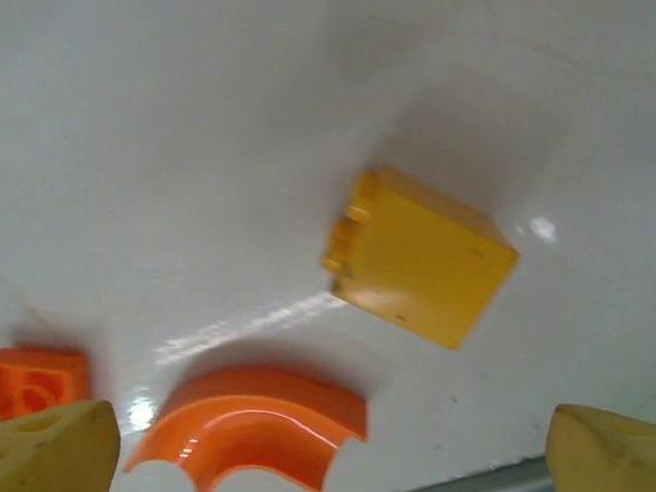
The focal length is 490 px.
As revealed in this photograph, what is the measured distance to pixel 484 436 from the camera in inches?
6.87

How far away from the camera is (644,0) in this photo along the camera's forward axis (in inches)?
4.90

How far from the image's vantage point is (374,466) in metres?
0.183

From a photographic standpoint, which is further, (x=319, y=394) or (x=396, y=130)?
(x=319, y=394)

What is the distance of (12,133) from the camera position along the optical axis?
149 millimetres

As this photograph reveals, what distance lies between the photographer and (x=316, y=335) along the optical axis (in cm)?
16.5

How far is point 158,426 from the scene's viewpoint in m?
0.164

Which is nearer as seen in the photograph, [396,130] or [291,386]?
[396,130]

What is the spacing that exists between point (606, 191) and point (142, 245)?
5.70 inches

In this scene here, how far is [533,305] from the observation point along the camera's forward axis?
15.5 centimetres

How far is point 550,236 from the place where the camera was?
147 mm

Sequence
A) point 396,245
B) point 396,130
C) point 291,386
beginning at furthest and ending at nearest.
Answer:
point 291,386
point 396,130
point 396,245

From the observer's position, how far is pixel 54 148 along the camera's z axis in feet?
0.491

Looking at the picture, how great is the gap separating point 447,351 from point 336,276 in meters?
0.061

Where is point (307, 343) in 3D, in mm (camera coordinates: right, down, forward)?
(-7, 34, 167)

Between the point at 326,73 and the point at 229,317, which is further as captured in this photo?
the point at 229,317

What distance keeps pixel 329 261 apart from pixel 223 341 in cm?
6.3

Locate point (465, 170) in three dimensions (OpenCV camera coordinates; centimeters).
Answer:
(4.1, -2.2, 14.2)

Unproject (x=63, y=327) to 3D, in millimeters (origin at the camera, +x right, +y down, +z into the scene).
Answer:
(-95, 29, 172)

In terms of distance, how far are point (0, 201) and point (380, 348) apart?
0.135 m

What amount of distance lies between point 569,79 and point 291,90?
0.252ft

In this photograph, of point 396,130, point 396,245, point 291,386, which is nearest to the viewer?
point 396,245

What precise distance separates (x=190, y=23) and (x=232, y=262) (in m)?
0.072
